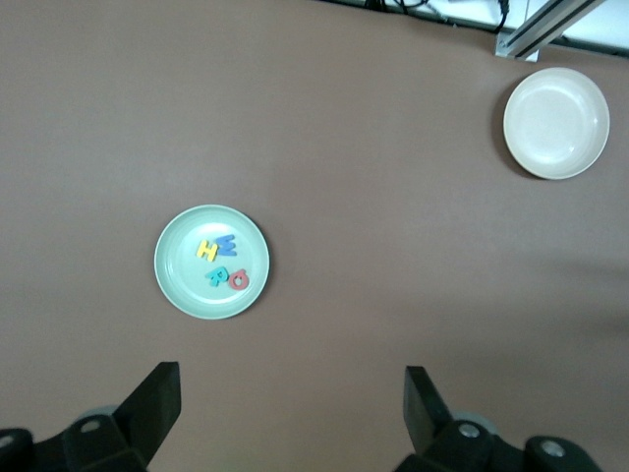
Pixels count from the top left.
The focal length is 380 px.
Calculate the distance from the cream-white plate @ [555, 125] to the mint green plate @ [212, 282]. about 68.7 cm
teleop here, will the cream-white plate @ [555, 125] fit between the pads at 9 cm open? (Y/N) N
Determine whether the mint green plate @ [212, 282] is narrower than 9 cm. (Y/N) N
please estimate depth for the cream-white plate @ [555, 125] about 69.4 cm
